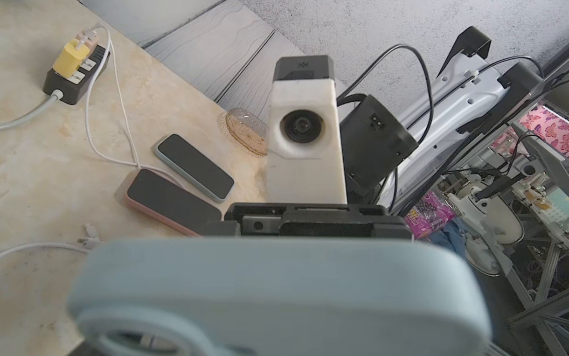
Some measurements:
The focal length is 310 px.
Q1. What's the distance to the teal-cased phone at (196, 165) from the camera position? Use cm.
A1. 41.4 centimetres

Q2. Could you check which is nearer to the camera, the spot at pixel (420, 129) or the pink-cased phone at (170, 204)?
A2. The pink-cased phone at (170, 204)

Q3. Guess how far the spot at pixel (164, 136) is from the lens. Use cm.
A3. 41.9 centimetres

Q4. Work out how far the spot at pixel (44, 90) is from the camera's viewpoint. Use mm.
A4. 361 millimetres

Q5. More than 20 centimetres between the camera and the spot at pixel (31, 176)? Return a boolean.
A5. True

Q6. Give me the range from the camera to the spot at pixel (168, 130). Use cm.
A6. 42.8 centimetres

